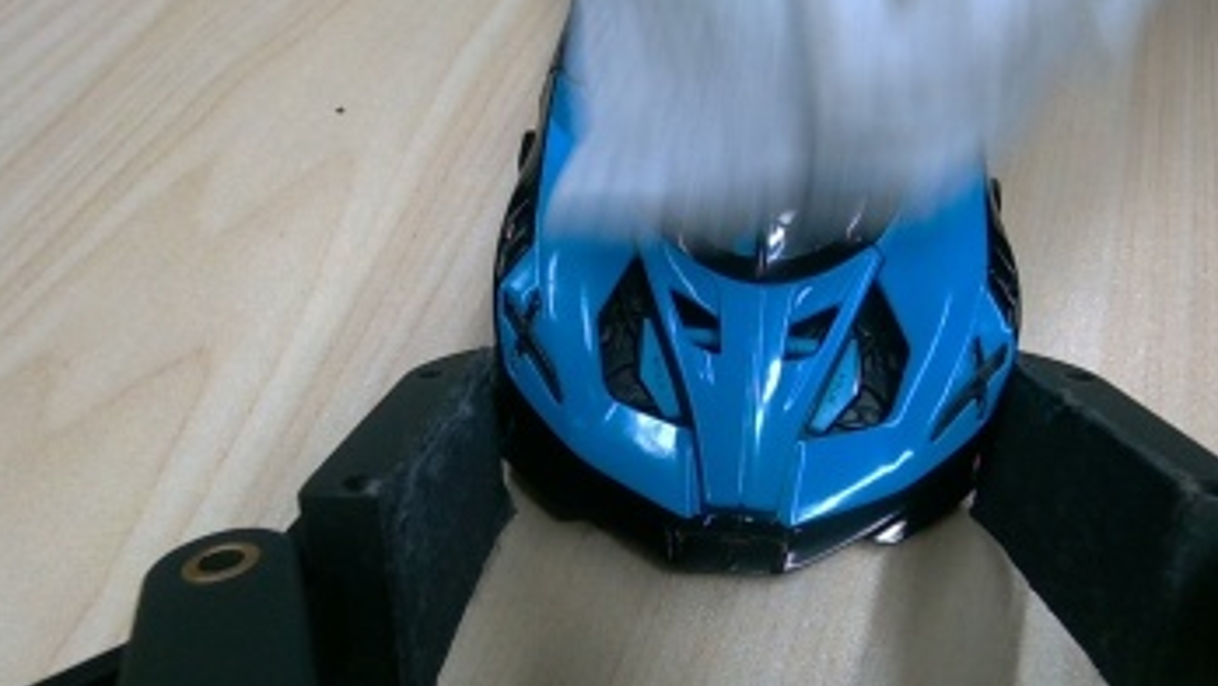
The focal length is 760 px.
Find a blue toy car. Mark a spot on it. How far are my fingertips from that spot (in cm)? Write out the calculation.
Where the fingertips would meet: pixel (740, 400), depth ~ 11.4 cm
Blue toy car: pixel (754, 379), depth ~ 8.1 cm
Forward = object depth - fingertip depth = 8.1 - 11.4 = -3.3 cm
Right of the fingertips ~ -0.1 cm
Down from the fingertips ~ -0.4 cm
Straight-line distance = sqrt(forward**2 + right**2 + down**2) = sqrt((-3.3)**2 + (-0.1)**2 + (-0.4)**2) = 3.3 cm
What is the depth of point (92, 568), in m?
0.102
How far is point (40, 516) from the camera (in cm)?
10.5
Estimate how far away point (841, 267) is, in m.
0.085
